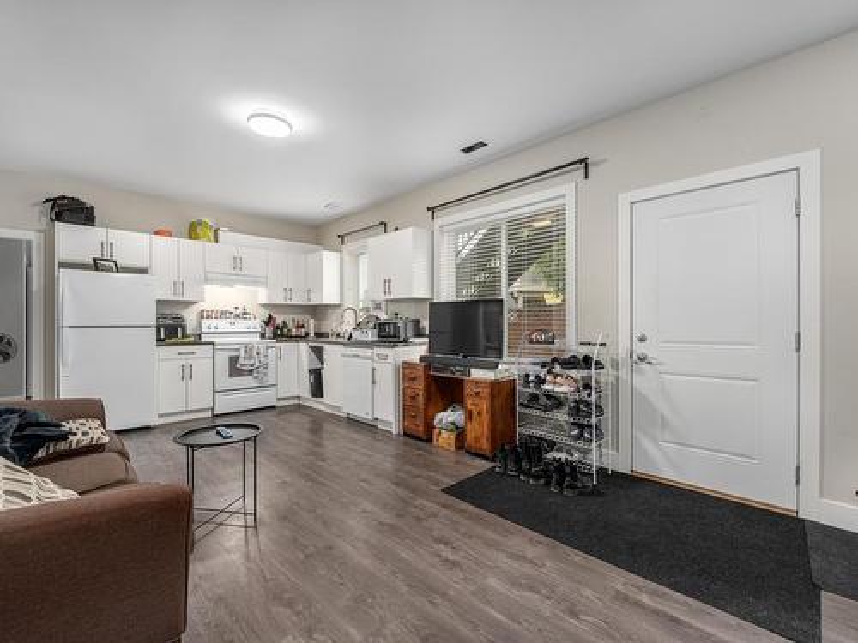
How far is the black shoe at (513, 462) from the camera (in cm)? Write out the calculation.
Edge pixels: (514, 443), (514, 475)
Real size across the view ≈ 25.0 cm
Apparent size = 475 - 443 = 32 px
Focal length ≈ 400 px
Depth = focal length · real size / apparent size = 400 · 25.0 / 32 = 312.5 cm
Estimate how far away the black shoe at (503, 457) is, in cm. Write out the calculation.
Edge pixels: (505, 443), (500, 472)
Real size across the view ≈ 23.1 cm
Apparent size = √((505 - 500)² + (472 - 443)²) = 29 px
Depth = focal length · real size / apparent size = 400 · 23.1 / 29 = 318.6 cm
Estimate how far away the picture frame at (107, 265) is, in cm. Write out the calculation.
Edge pixels: (92, 264), (119, 266)
Real size across the view ≈ 29.1 cm
Apparent size = √((119 - 92)² + (266 - 264)²) = 27 px
Depth = focal length · real size / apparent size = 400 · 29.1 / 27 = 431.1 cm
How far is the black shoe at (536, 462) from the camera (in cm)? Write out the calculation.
Edge pixels: (537, 441), (537, 482)
Real size across the view ≈ 32.5 cm
Apparent size = 482 - 441 = 41 px
Depth = focal length · real size / apparent size = 400 · 32.5 / 41 = 317.1 cm
